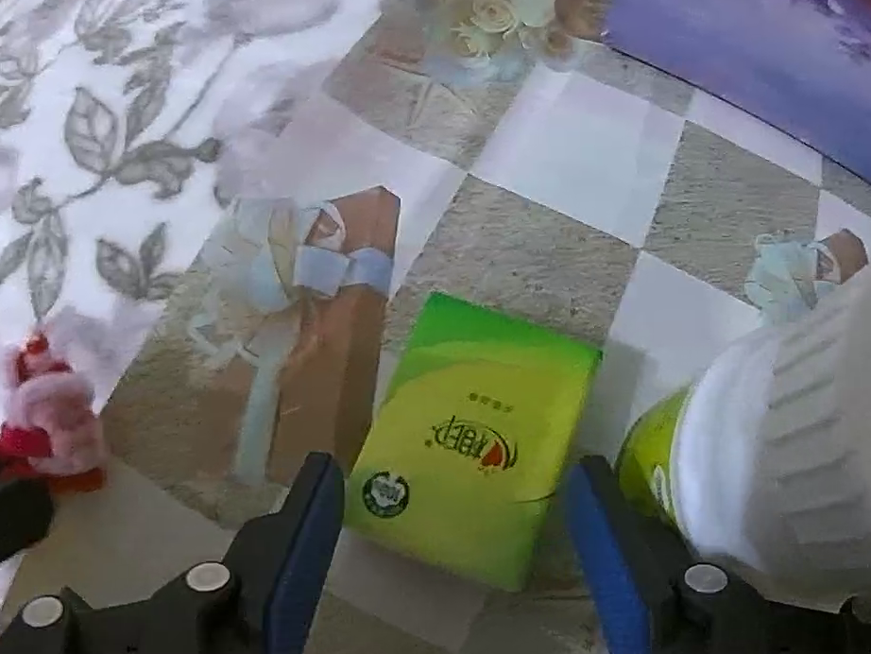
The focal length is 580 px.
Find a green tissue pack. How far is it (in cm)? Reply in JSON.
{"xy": [474, 442], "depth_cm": 13.3}
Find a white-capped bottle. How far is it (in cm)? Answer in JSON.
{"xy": [857, 442], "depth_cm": 5.6}
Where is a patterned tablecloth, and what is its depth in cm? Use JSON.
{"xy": [536, 178], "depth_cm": 19.1}
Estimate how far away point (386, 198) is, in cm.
18.1
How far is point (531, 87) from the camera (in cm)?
20.7
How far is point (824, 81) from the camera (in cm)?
17.7
